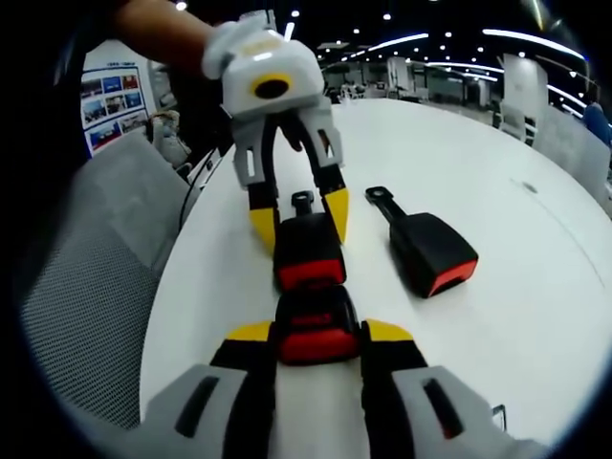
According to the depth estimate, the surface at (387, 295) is 13.8 cm from the camera.
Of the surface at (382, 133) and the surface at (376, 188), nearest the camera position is the surface at (376, 188).
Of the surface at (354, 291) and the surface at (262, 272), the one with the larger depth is the surface at (262, 272).
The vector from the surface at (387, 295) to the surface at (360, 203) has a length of 12.2 cm.
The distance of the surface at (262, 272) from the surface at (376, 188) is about 16.4 cm.
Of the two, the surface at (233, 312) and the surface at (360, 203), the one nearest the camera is the surface at (233, 312).
